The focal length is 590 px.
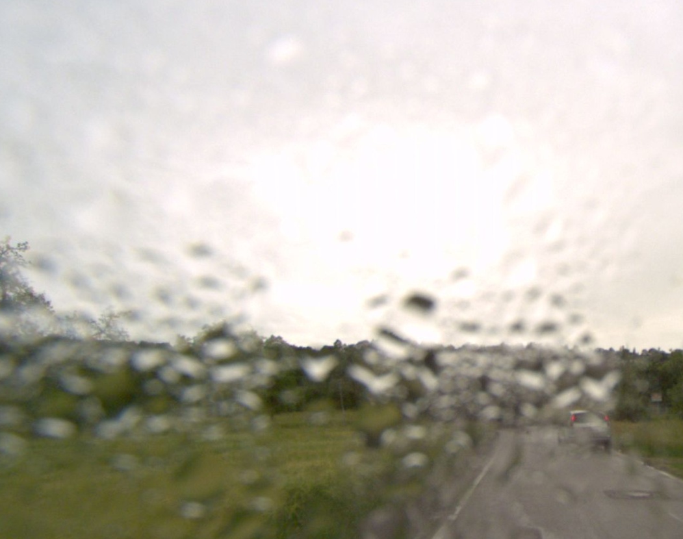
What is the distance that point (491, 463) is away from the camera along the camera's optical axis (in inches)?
647

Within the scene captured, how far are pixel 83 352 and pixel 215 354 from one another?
3461cm

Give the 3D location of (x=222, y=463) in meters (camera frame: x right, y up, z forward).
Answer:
(-2.97, -5.08, 16.35)

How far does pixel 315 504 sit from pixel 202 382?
209ft

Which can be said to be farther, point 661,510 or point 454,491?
point 454,491

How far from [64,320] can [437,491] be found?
2971 centimetres

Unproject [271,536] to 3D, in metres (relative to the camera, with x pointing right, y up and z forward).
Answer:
(-0.71, -2.73, 6.16)

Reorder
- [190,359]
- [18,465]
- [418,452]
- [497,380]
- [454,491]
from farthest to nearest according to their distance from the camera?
[190,359] > [497,380] > [18,465] > [418,452] > [454,491]

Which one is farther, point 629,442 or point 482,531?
point 629,442

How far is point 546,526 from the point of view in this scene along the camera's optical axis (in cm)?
773

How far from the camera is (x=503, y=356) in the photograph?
2112 inches

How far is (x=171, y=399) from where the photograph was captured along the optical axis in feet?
236

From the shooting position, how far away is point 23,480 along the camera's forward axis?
14604 mm

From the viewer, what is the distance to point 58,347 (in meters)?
34.3

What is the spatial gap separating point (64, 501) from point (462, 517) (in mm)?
6048

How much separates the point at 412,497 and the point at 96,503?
4.50 meters

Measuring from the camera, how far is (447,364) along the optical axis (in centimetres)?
4949

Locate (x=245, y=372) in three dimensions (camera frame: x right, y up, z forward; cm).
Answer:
(-985, -1160, 7120)

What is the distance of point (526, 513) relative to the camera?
27.5 ft

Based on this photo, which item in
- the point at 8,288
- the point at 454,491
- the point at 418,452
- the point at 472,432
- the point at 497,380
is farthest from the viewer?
the point at 497,380

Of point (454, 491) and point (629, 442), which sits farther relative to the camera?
point (629, 442)

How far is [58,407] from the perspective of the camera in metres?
42.3

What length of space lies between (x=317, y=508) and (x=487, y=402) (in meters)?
46.5
